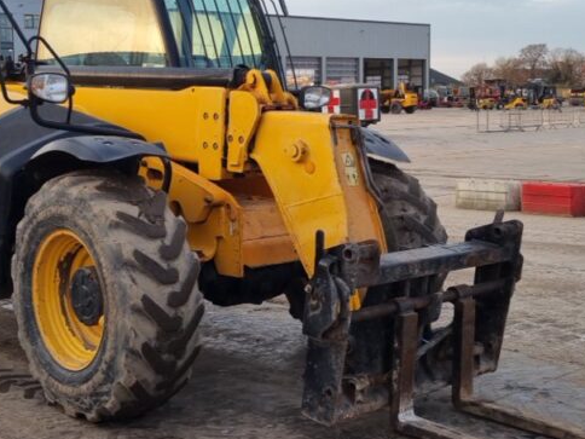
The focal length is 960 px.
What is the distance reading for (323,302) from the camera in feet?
14.1

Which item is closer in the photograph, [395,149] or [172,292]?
[172,292]

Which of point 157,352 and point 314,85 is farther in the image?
point 314,85

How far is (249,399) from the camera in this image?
540 cm

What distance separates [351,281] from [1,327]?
3.66 metres

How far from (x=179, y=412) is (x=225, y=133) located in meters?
1.52

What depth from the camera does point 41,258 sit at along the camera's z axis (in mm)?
5053

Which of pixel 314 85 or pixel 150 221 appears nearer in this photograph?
pixel 150 221

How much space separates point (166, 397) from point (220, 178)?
1241mm

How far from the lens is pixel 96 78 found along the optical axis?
5754mm

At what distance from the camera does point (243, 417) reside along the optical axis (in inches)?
200

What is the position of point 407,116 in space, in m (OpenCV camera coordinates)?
(6.76, -6.04, 56.82)

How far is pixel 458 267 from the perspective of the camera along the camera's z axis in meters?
4.87

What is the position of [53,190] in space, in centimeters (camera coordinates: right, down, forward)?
(-123, -15, 491)

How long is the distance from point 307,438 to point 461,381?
2.86 ft

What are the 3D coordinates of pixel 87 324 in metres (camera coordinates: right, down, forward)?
(-1.07, 0.55, 4.99)

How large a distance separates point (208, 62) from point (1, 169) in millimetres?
1370

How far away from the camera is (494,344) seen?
5.19m

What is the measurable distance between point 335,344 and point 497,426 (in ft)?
3.69

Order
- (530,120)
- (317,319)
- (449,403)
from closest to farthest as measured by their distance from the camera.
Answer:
(317,319)
(449,403)
(530,120)

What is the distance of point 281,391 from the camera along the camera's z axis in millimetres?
5543

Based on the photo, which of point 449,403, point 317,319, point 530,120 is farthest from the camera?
point 530,120

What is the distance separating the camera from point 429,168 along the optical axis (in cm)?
2097
